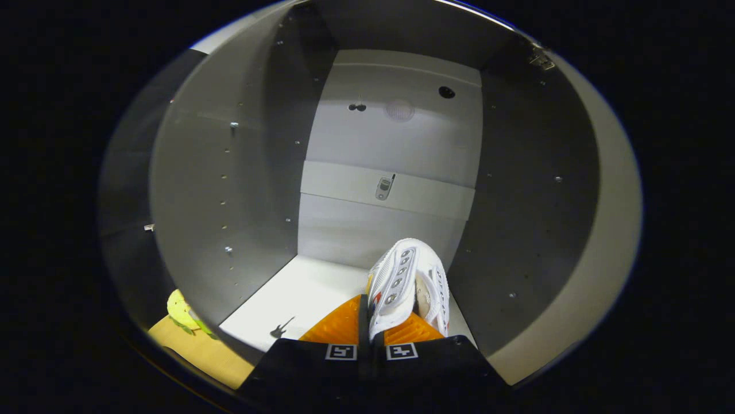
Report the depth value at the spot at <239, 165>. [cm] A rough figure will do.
It's about 17 centimeters away.
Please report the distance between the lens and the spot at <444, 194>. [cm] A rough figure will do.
Roughly 33 centimeters.
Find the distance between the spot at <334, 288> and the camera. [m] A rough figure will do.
The camera is 0.30 meters from the spot at <334, 288>.
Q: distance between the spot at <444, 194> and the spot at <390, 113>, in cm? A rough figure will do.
They're about 20 centimeters apart.
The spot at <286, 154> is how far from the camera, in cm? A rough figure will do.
Close to 27 centimeters.
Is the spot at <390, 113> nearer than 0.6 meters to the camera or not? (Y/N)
Y
